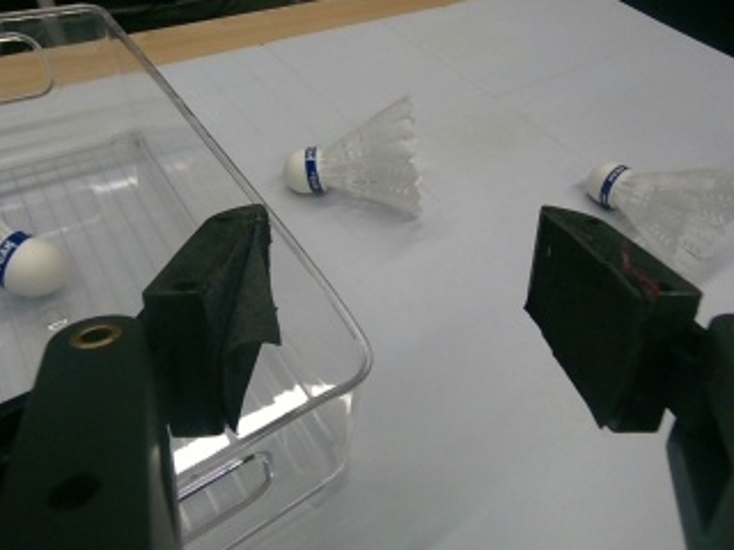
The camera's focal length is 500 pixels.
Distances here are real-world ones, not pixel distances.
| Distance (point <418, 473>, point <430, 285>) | 0.098 m. |
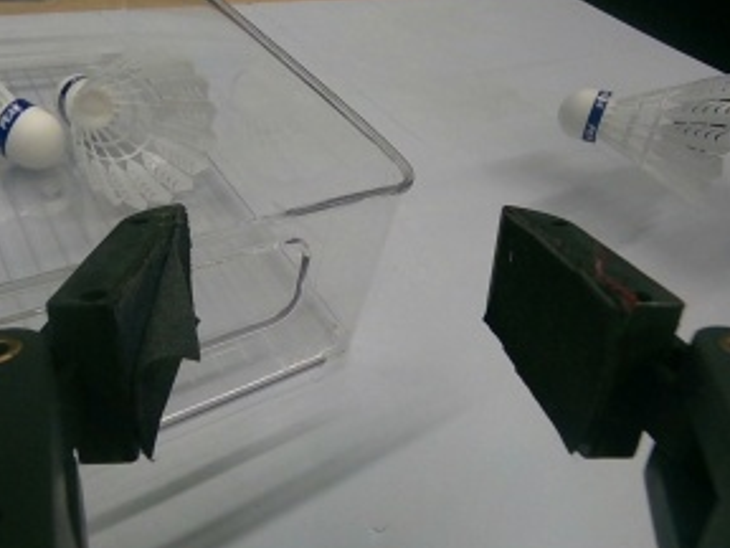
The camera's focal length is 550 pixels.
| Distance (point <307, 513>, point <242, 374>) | 0.051 m. |
